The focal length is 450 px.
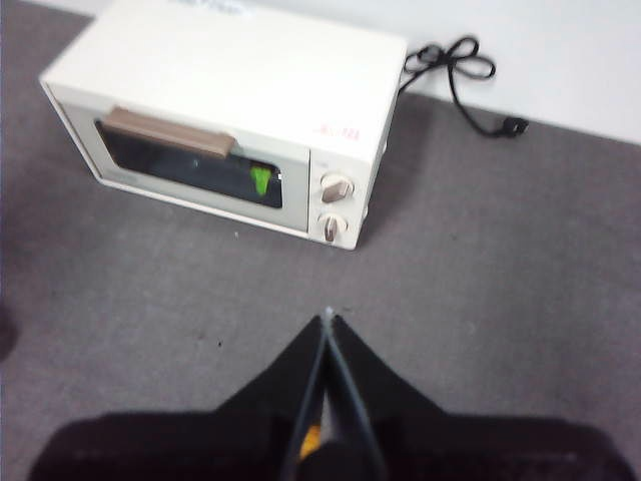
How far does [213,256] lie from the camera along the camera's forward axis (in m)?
0.602

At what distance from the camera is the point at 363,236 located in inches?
25.10

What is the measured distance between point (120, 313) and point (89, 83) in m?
0.263

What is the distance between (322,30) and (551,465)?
56.9cm

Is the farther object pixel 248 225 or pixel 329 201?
pixel 248 225

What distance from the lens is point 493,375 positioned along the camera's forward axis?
54.7 centimetres

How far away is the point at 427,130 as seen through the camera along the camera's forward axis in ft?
2.503

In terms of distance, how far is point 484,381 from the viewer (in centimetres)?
54.3

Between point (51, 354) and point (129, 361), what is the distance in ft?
0.290

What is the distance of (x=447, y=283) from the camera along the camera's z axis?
61.0cm

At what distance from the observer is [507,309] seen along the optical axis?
59.5 centimetres

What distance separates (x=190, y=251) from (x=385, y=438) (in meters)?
0.570

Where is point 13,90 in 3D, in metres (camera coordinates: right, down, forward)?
(-0.513, -0.241, 0.734)

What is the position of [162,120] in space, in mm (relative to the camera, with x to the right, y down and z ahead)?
(-171, -122, 468)

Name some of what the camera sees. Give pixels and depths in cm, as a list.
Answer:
- oven (229, 111): 46.2 cm

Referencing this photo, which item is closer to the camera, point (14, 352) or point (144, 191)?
point (14, 352)

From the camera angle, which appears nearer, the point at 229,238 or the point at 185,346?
the point at 185,346

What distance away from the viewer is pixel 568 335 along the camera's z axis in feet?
1.912
